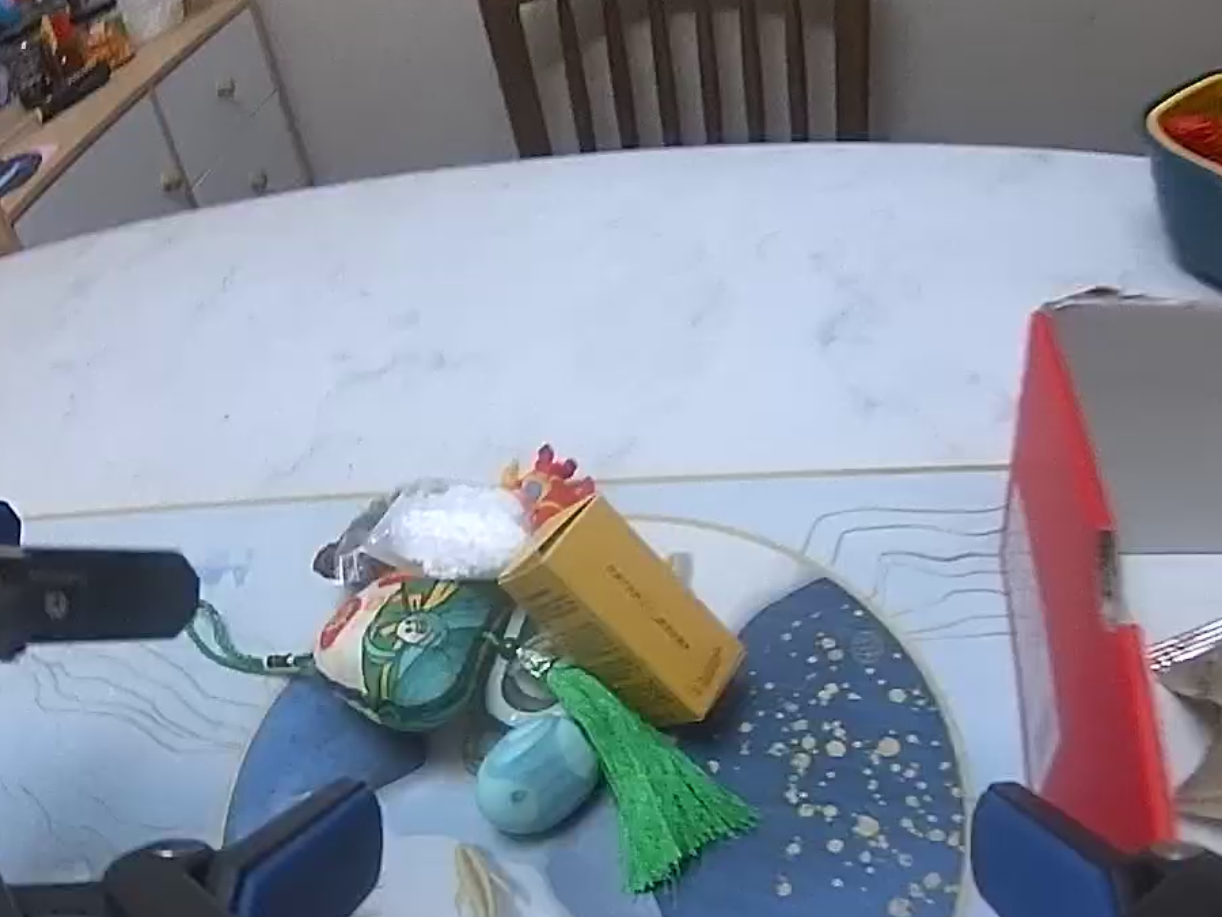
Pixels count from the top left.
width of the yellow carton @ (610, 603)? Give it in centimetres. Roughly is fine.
That'd be about 4 cm.
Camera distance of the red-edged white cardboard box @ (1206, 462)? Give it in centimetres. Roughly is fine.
32 cm from the camera.
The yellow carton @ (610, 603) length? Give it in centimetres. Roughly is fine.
Around 8 cm long.
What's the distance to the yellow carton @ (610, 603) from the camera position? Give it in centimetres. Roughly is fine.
Approximately 30 cm.
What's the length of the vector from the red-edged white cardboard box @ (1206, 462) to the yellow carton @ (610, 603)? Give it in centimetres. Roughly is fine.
My estimate is 21 cm.
